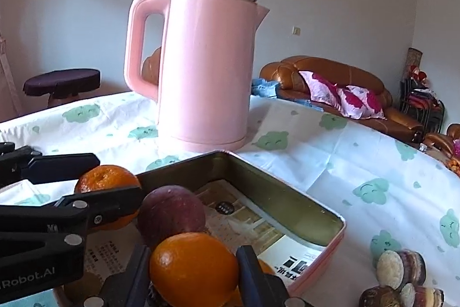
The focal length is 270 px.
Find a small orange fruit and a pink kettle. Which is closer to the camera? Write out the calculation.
Small orange fruit: at (194, 271), depth ≈ 10.2 cm
Pink kettle: at (206, 56), depth ≈ 31.2 cm
Comparison: 10.2 < 31.2
Closer: small orange fruit
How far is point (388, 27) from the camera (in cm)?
256.9
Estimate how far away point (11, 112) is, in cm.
179.3
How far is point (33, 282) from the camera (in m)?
0.081
